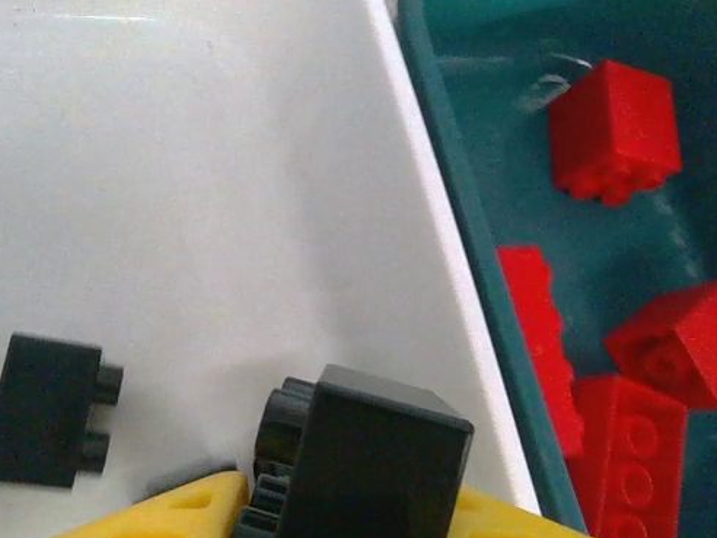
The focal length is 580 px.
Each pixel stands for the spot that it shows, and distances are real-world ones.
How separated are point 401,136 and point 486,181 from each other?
0.09m

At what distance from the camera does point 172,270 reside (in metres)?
0.17

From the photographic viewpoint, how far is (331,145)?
161mm

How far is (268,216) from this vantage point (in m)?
0.18

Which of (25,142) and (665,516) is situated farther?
(665,516)

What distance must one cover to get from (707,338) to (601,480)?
6.4 centimetres

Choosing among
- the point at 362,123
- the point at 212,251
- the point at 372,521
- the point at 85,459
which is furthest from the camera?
the point at 212,251

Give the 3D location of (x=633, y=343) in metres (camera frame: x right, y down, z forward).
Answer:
(0.099, 0.027, 0.213)

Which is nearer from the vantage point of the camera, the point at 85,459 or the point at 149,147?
the point at 85,459

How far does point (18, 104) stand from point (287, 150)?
3.13 inches

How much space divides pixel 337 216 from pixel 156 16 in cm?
8.8

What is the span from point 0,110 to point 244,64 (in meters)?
0.07

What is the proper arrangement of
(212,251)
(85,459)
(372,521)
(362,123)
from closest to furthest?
(372,521)
(85,459)
(362,123)
(212,251)

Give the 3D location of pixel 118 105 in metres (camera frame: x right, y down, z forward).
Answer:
(-0.073, -0.050, 0.172)

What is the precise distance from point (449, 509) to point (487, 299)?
0.239 feet

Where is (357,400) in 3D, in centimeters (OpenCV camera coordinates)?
(0.0, 1.5, 6.4)

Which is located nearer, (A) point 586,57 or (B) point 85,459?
(B) point 85,459

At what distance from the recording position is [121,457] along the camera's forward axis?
0.15 m

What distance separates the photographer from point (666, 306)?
22.1 centimetres

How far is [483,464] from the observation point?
0.416ft

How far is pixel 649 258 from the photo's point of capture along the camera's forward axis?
9.66 inches

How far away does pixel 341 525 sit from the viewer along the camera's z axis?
6.4 cm

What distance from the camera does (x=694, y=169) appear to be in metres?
0.25
